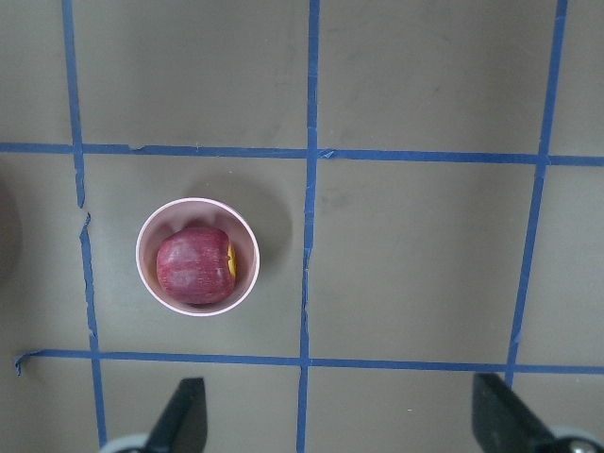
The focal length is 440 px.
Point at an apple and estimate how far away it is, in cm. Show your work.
Position in the image: (195, 259)
Edge pixels: (196, 226), (196, 304)
Size in pixels = 304 - 226 = 78 px
True size ≈ 7.4 cm
Depth = focal length · true size / size in pixels = 440 · 7.4 / 78 = 41.7 cm
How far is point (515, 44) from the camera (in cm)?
42.1
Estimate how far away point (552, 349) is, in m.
0.492
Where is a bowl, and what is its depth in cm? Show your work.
Position in the image: (183, 212)
Edge pixels: (136, 257), (259, 257)
Size in pixels = 259 - 136 = 123 px
True size ≈ 11.8 cm
Depth = focal length · true size / size in pixels = 440 · 11.8 / 123 = 42.2 cm
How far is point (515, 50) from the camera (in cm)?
42.2
